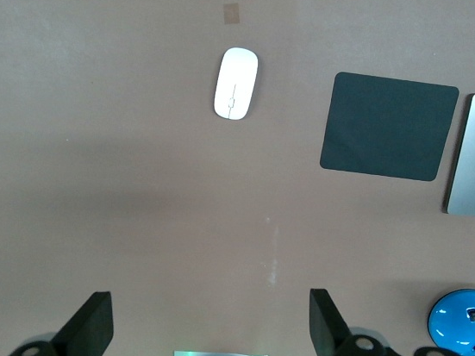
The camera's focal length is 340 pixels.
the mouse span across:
2 in.
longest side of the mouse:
4 in.
